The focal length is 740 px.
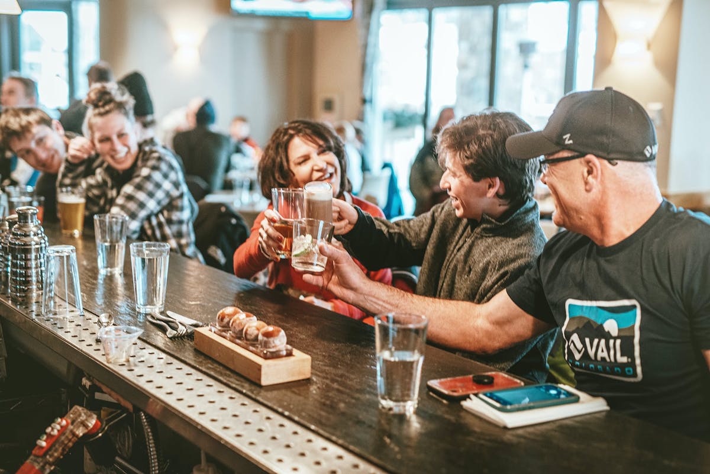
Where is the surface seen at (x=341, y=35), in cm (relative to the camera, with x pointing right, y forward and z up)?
(-19, 1050, 287)

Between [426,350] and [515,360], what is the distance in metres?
0.33

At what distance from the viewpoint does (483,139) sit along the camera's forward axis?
198 centimetres

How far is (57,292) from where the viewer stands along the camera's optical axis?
207 centimetres

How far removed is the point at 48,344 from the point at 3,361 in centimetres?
56

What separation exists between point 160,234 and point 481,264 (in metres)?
1.63

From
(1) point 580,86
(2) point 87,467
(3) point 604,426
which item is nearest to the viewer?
(3) point 604,426

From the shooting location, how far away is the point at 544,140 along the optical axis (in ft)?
5.30

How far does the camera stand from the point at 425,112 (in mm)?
10086

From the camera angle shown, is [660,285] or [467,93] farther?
[467,93]

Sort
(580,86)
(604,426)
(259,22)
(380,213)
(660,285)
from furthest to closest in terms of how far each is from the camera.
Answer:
(259,22) > (580,86) > (380,213) > (660,285) > (604,426)

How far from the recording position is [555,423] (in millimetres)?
1206

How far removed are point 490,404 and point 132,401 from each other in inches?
25.8

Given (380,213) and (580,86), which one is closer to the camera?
(380,213)

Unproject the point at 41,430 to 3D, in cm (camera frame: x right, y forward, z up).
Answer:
(-91, 214, -56)

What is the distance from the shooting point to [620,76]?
6762 millimetres

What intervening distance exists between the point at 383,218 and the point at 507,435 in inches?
52.4

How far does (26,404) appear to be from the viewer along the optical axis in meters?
2.16

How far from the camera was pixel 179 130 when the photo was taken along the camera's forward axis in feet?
27.1

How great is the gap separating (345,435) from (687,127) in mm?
6431

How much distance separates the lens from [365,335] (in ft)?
5.57

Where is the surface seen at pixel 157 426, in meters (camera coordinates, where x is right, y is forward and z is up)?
(-0.44, 1.64, -0.42)

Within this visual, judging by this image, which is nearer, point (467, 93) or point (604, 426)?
point (604, 426)
